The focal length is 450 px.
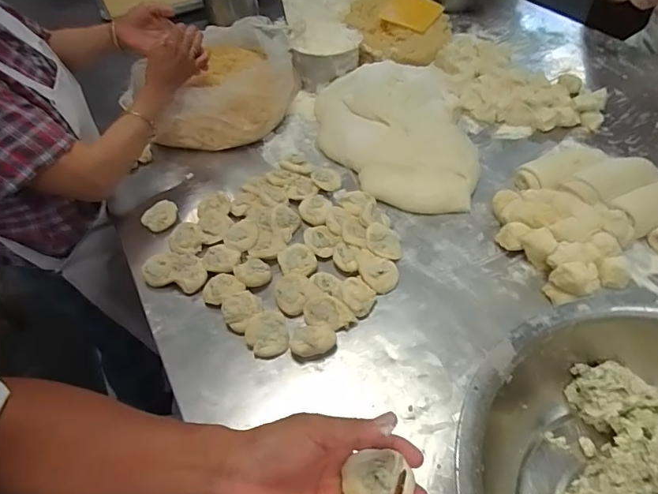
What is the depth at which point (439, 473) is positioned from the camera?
46.7cm

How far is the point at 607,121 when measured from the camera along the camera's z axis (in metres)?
0.861

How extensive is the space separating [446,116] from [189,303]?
1.809ft

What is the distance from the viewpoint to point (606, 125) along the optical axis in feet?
2.801

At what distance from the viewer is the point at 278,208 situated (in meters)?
0.703

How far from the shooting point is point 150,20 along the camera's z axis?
0.797m

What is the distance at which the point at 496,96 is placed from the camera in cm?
86.5

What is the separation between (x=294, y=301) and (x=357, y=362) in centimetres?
11.6

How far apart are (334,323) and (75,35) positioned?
736 mm

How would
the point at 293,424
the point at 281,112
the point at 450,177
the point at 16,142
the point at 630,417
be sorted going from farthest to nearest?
1. the point at 281,112
2. the point at 450,177
3. the point at 16,142
4. the point at 630,417
5. the point at 293,424

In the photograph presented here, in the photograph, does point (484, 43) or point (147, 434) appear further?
point (484, 43)

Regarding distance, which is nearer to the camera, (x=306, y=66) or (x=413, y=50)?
(x=306, y=66)

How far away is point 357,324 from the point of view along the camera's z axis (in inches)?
23.14

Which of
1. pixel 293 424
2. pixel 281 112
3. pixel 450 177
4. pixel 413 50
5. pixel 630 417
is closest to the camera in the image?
pixel 293 424

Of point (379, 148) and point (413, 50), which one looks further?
point (413, 50)

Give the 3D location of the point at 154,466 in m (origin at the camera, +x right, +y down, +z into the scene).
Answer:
(-0.133, 0.167, 0.337)

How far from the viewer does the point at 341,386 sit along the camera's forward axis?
0.539 meters

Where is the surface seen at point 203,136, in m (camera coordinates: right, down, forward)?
(-0.238, -0.209, 0.844)

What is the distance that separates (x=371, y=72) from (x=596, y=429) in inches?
28.79

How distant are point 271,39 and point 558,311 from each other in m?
0.786

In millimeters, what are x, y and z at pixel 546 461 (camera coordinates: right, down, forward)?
(232, 229, 476)

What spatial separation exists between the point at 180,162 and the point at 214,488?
26.25 inches

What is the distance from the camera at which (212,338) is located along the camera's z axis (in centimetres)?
58.9
